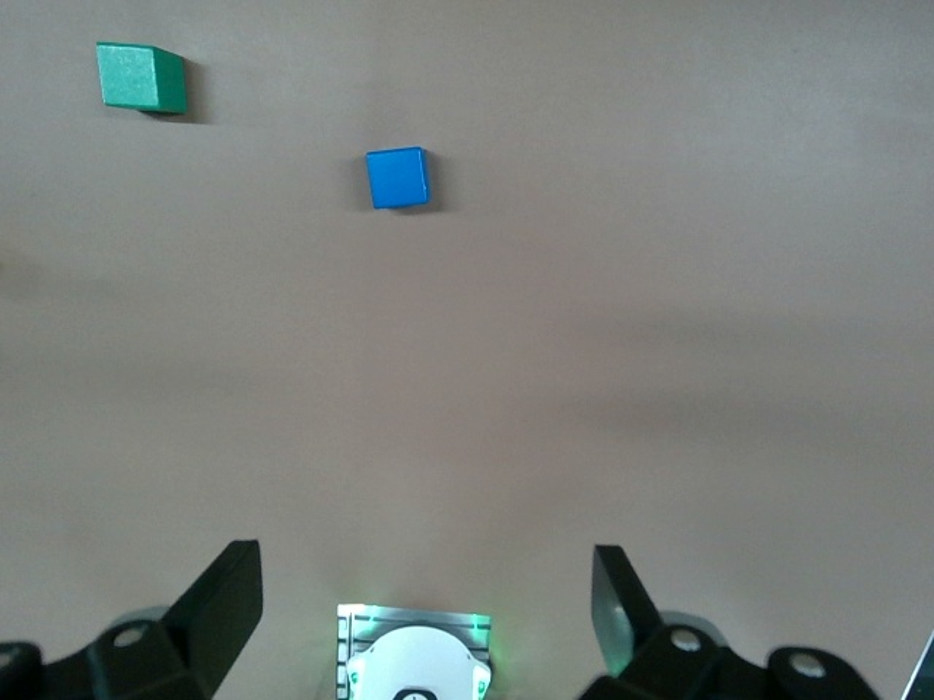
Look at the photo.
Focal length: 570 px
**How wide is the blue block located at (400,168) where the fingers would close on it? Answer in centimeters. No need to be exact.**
around 5 centimetres

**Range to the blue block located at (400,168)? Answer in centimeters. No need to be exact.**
around 50 centimetres

